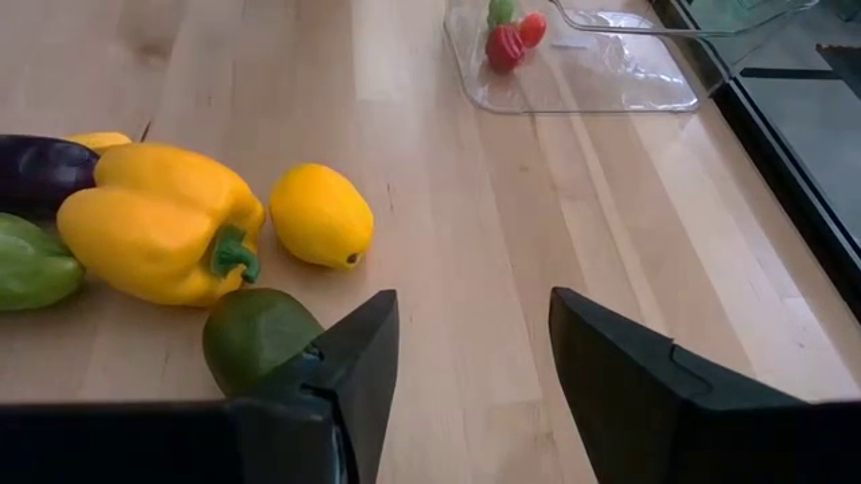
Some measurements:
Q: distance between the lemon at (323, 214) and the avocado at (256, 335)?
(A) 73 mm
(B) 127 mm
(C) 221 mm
(A) 73 mm
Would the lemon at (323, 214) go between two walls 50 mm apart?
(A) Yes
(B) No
(B) No
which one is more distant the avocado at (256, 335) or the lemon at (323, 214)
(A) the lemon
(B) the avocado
(A) the lemon
